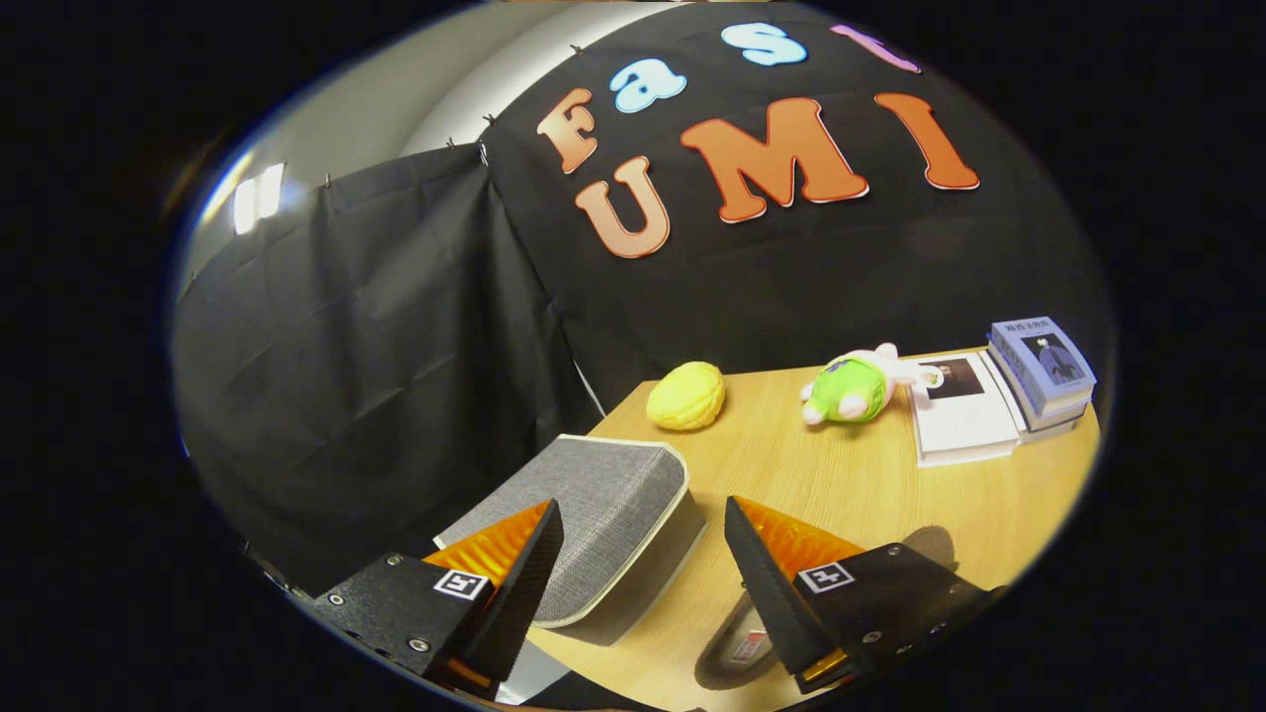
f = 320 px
Question: Does reaching the plush toy at (846, 397) with the camera take a longer move than reaching the yellow toy at (687, 397)?
A. yes B. no
Answer: B

Question: Which fits the blank to make this false, closer to or farther from: 'the yellow toy at (687, 397) is ___ the camera than the plush toy at (846, 397)'?
A. closer to B. farther from
Answer: A

